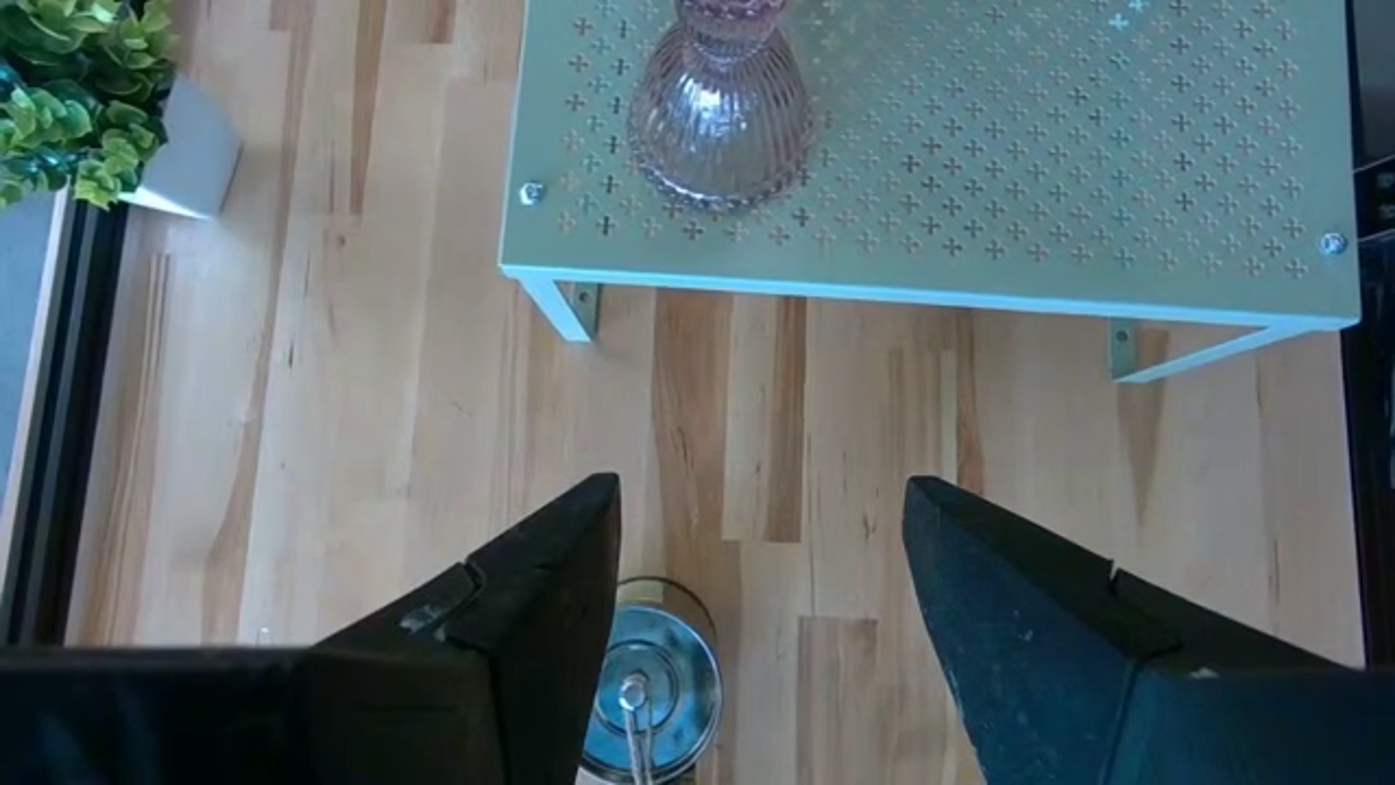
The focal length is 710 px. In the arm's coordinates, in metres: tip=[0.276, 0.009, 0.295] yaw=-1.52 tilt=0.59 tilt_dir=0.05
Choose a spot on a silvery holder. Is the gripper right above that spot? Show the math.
Silvery holder: pixel (654, 683)
Where the gripper would land: (722, 557)
Error right in the image ≈ -0.032 m
Error up in the image ≈ -0.056 m
Image right, in the arm's axes = (cos(yaw), sin(yaw)) = (cos(-1.52), sin(-1.52)) = (0.051, -0.999)
Image up, in the arm's axes = (-sin(yaw), cos(yaw)) = (0.999, 0.051)
Move = error right * image right + error up * image up = -0.032 * (0.051, -0.999) + (-0.056) * (0.999, 0.051) = (-0.058, 0.029) m
Goal = tip + move = (0.276, 0.009) + (-0.058, 0.029) = (0.218, 0.038) m
Distance to move = sqrt((-0.058)^2 + 0.029^2) = 0.065 m
Lined up (within 0.02 m)? 0.065 >= 0.02, so no
